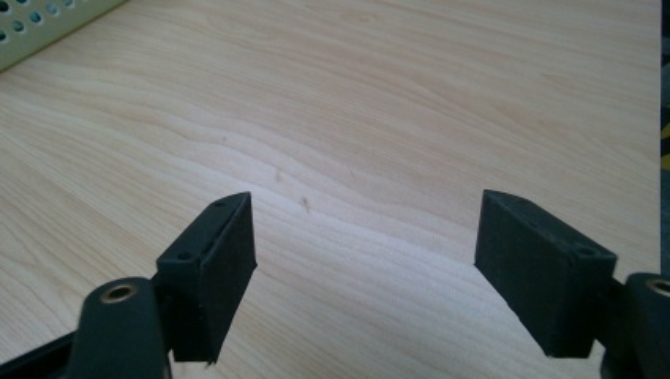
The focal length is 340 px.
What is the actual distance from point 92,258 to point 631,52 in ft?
1.36

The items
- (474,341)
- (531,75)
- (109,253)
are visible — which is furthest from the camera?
(531,75)

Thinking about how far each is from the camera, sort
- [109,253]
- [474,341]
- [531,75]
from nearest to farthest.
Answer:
1. [474,341]
2. [109,253]
3. [531,75]

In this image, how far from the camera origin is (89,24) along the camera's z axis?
31.5cm

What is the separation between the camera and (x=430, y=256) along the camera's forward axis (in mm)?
181

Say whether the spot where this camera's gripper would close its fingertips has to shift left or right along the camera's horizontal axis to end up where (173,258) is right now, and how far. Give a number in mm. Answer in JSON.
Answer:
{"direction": "left", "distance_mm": 40}

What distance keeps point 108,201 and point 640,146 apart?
33.8 centimetres

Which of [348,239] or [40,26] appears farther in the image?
[40,26]

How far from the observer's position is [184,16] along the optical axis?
321mm

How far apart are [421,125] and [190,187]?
156mm

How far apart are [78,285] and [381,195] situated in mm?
169

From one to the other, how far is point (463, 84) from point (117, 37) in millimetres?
299

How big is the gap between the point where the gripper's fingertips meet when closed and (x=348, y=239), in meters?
0.08

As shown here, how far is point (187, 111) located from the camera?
0.25 metres

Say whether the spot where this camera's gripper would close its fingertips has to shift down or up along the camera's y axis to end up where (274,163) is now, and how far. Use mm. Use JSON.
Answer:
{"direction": "up", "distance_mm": 23}

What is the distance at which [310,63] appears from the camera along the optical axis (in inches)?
10.92

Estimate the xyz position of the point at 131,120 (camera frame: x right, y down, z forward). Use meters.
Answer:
(-0.144, -0.049, 0.243)

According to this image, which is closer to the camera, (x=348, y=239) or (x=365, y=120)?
(x=348, y=239)

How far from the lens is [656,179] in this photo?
8.19 inches

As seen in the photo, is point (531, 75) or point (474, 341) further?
point (531, 75)

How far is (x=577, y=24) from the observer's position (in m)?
0.31

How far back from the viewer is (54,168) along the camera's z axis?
219mm

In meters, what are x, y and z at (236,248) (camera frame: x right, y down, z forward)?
(-0.024, 0.014, 0.082)

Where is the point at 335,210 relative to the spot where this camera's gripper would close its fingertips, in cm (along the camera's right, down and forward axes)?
(-0.8, 0.6, 8.6)

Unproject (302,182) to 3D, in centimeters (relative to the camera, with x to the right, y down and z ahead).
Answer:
(-1.9, -0.4, 21.0)

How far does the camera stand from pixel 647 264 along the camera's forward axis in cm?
17.7

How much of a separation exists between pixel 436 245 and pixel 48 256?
8.28 inches
